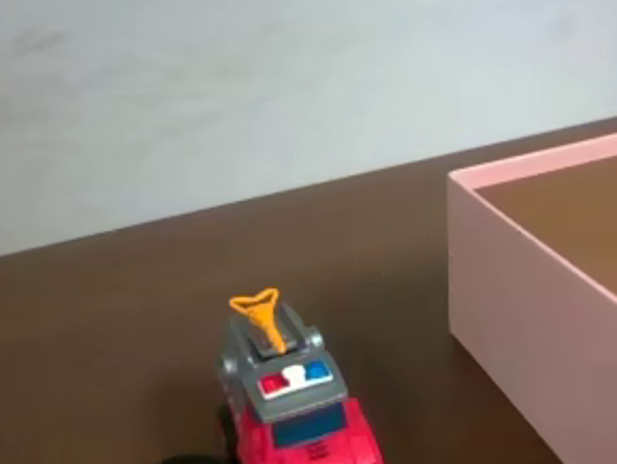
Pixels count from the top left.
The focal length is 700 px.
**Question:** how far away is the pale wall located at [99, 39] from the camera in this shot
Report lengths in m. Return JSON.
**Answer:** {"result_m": 0.55}

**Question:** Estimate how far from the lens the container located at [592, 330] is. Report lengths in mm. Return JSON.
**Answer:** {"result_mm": 274}

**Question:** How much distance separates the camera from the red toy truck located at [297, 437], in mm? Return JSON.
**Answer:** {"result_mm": 283}

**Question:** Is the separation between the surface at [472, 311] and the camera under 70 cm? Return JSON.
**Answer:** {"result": true}

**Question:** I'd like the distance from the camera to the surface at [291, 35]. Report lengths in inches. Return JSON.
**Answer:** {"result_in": 23}

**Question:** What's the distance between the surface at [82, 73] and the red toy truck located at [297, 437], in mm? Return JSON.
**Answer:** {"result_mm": 395}

